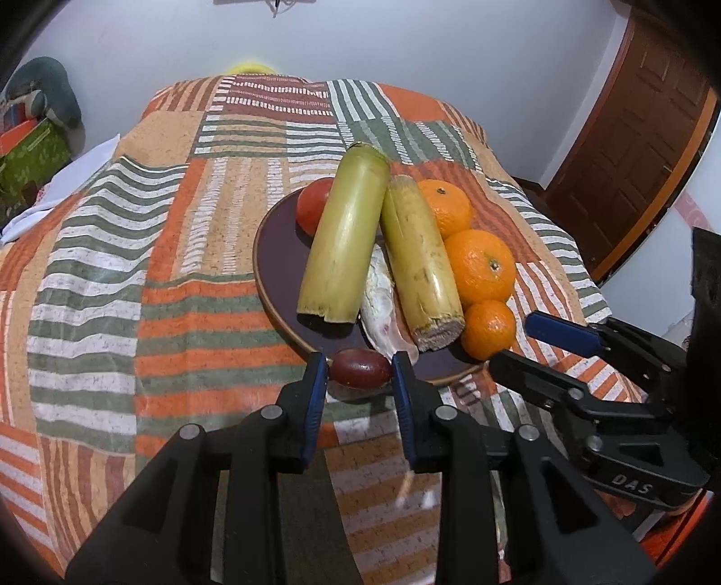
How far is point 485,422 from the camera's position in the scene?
15.2 centimetres

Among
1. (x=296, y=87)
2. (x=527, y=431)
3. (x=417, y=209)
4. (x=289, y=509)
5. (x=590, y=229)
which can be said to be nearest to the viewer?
(x=527, y=431)

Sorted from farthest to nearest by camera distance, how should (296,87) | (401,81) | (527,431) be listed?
1. (401,81)
2. (296,87)
3. (527,431)

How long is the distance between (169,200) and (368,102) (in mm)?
380

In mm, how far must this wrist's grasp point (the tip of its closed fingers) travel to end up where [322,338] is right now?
27

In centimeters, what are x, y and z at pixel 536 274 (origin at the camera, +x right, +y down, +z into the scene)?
(18.7, -1.7, 25.6)

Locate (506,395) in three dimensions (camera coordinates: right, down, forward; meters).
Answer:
(0.105, 0.077, 0.172)

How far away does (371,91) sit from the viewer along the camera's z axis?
0.432m

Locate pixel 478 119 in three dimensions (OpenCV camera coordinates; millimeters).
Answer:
(676, -987, 1274)

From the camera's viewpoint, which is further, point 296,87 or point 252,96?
point 296,87

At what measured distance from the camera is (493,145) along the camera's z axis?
4.772 feet

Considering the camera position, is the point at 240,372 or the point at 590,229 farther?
the point at 590,229

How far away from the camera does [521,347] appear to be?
0.202 m

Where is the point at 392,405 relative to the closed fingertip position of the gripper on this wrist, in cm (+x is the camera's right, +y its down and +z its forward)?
(1.8, 3.2, 2.1)

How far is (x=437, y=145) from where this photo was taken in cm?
36.3

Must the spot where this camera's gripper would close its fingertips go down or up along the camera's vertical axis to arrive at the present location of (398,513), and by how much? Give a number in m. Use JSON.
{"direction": "down", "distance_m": 0.083}

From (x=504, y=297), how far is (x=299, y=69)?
1238 mm

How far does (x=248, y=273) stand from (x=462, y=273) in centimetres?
14.1

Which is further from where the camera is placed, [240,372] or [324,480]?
[240,372]

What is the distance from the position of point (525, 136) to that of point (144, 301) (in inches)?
80.99

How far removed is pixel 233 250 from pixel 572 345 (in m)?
0.239

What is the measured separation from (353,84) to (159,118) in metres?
0.371

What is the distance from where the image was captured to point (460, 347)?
0.172 metres

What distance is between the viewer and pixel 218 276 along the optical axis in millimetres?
167

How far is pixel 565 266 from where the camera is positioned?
28.3 centimetres

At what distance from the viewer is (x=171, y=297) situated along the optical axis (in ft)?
0.489

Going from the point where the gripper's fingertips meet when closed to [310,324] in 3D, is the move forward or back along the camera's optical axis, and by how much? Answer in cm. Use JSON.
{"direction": "forward", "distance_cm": 1.9}
